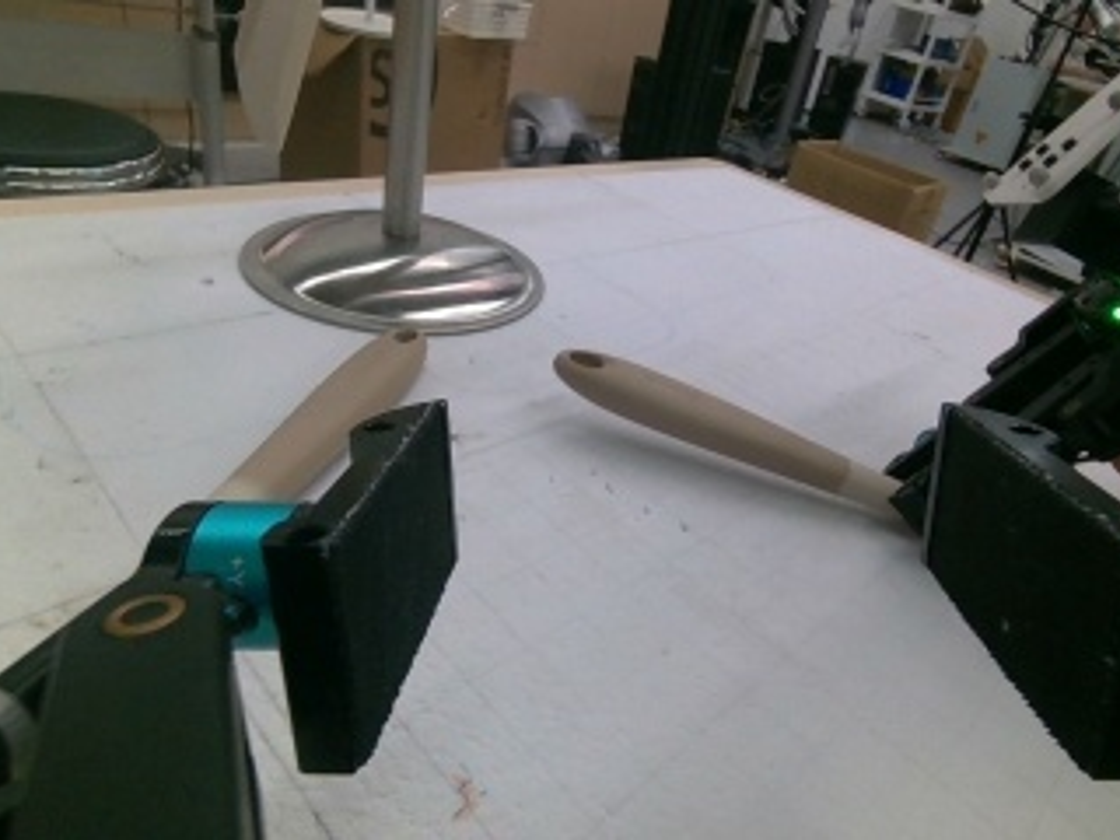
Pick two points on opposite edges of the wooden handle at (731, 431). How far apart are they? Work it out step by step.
Physical size: about 13.5 cm
Opposite edges: (555, 361), (886, 493)
Size in pixels = sqrt((886 - 555)^2 + (493 - 361)^2) = 356 px
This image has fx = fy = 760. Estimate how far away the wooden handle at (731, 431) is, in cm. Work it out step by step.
Distance from the camera = focal length * physical size / size in pixels = 760 * 13.5 / 356 = 28.8 cm
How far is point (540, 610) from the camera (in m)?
0.22
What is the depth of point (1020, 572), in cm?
8.4
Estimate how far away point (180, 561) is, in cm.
7.6
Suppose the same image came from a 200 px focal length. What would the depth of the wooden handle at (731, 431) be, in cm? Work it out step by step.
Distance from the camera = focal length * physical size / size in pixels = 200 * 13.5 / 356 = 7.6 cm
